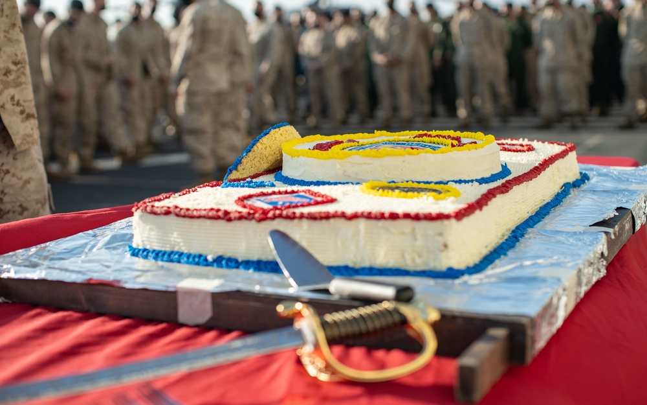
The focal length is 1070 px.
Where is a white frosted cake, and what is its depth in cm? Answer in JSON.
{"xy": [367, 203], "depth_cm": 133.8}
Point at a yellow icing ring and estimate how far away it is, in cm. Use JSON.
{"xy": [382, 152], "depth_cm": 152.8}
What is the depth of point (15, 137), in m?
1.805
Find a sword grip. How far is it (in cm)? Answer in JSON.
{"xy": [358, 328], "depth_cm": 106.2}
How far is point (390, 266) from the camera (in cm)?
126.1
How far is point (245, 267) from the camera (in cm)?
130.1
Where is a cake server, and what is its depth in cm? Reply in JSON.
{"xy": [323, 277], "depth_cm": 121.2}
